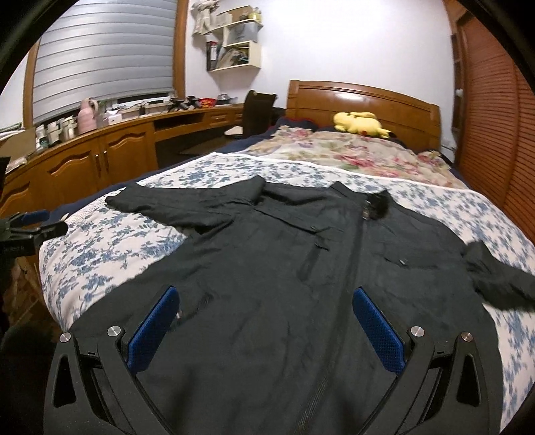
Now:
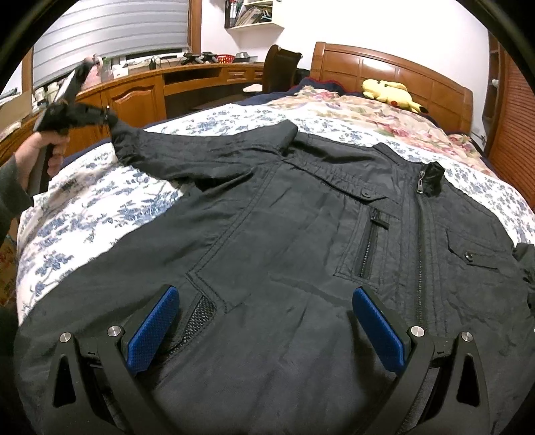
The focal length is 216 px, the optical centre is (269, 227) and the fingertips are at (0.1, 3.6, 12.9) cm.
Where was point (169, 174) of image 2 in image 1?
[173, 221]
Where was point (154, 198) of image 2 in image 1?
[165, 240]
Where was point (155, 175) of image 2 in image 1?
[162, 221]
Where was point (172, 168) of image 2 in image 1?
[175, 217]
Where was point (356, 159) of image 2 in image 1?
[312, 200]
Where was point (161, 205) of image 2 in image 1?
[171, 245]
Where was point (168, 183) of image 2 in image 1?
[173, 228]
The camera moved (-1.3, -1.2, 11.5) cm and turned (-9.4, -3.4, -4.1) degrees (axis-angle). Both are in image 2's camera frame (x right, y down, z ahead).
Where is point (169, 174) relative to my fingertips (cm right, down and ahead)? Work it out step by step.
Same point in image 1: (173, 221)
Lens distortion: too large to triangulate
Depth ≈ 27.5 cm
Right of the camera ≈ -14.2 cm
Down from the camera ≈ -7.4 cm
Offset = (right, down, depth) - fingertips = (-14.2, -7.4, 27.5) - (0.1, 3.6, 12.9) = (-14.3, -11.0, 14.6) cm
Would the fingertips close on that exact spot? no
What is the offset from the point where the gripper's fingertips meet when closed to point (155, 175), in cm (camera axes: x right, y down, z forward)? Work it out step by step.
Same point in image 1: (162, 221)
Lens distortion: too large to triangulate
Depth ≈ 28.6 cm
Right of the camera ≈ -17.2 cm
Down from the camera ≈ -7.8 cm
Offset = (right, down, depth) - fingertips = (-17.2, -7.8, 28.6) - (0.1, 3.6, 12.9) = (-17.3, -11.4, 15.7) cm
Would the fingertips close on that exact spot? no
